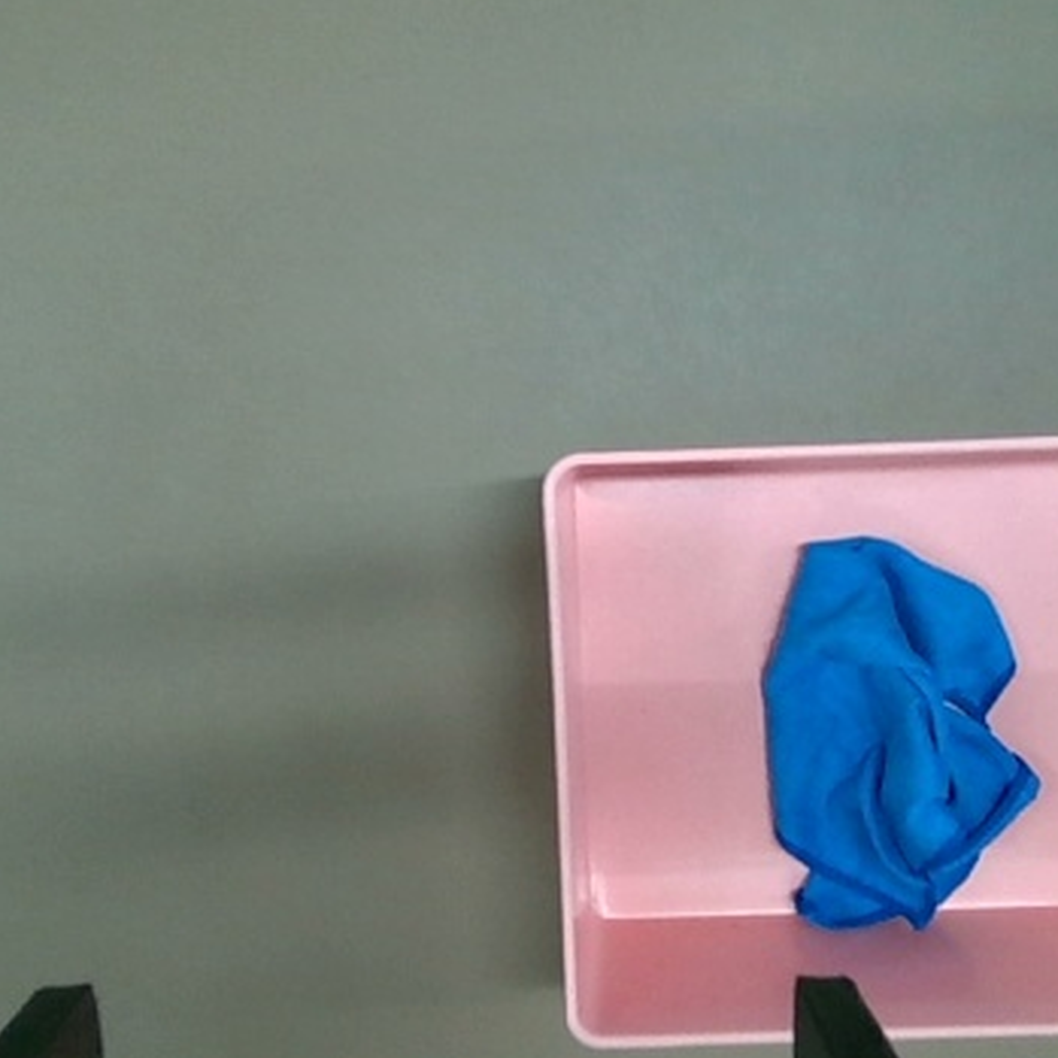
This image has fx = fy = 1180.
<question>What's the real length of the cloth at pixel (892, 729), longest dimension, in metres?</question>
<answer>0.173 metres.</answer>
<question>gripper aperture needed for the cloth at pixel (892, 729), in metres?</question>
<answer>0.096 metres.</answer>
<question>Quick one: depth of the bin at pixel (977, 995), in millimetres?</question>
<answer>482 millimetres.</answer>
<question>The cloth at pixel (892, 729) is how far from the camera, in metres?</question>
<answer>0.511 metres.</answer>
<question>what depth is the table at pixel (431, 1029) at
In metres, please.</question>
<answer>0.577 metres.</answer>
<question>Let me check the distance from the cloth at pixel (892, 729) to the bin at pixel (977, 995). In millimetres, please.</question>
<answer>114 millimetres.</answer>
